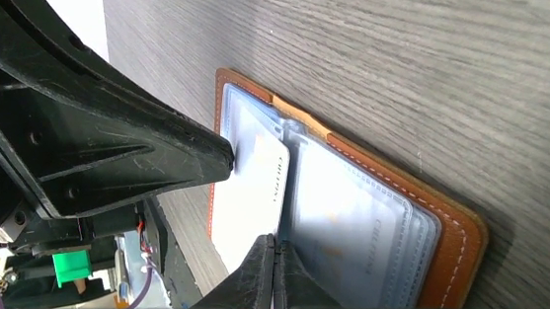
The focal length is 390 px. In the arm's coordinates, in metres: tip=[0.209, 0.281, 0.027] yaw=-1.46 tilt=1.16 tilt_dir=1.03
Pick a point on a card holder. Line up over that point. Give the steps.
Card holder: pixel (447, 236)
Going straight down, the gripper lands at: (304, 239)
Gap right in the image: about 0.068 m
Gap up in the image: about 0.027 m
Image right, in the arm's axes = (cos(yaw), sin(yaw)) = (cos(-1.46), sin(-1.46)) = (0.111, -0.994)
Image up, in the arm's axes = (-sin(yaw), cos(yaw)) = (0.994, 0.111)
Move = gap right * image right + gap up * image up = 0.068 * (0.111, -0.994) + 0.027 * (0.994, 0.111) = (0.034, -0.065) m
New position = tip + move = (0.209, 0.281) + (0.034, -0.065) = (0.243, 0.216) m
Distance to move = sqrt(0.034^2 + (-0.065)^2) = 0.073 m
Lined up to begin with (within 0.02 m)? 0.073 >= 0.02, so no
